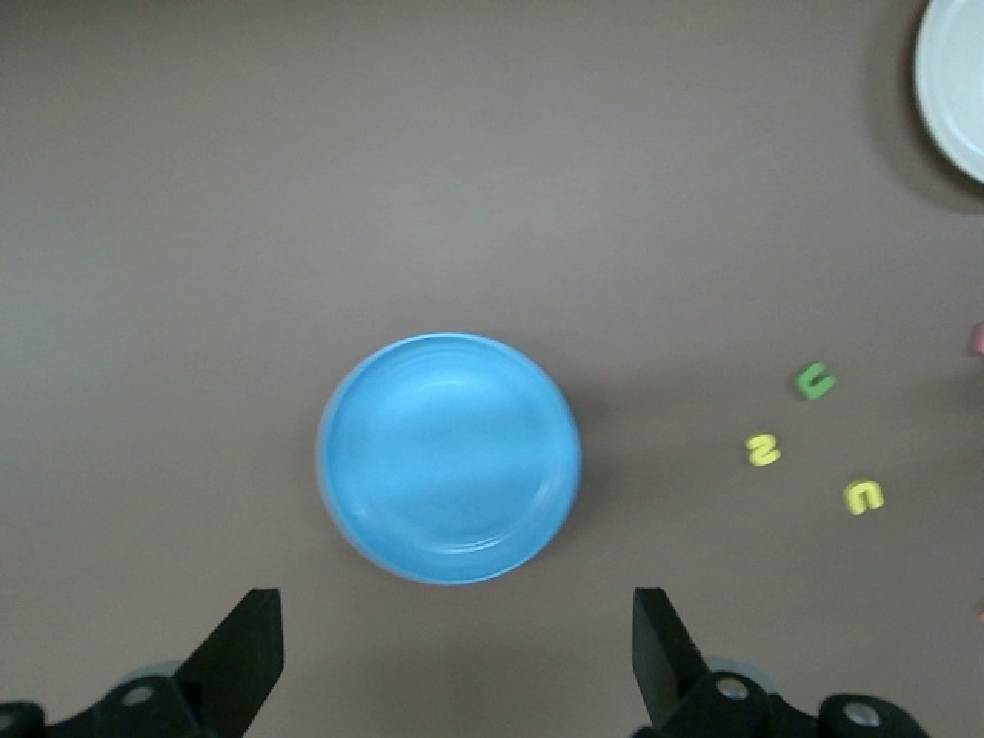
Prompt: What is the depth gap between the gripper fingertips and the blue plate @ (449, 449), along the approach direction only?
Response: Around 12.1 inches to go.

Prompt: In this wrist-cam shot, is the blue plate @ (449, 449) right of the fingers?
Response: Nope.

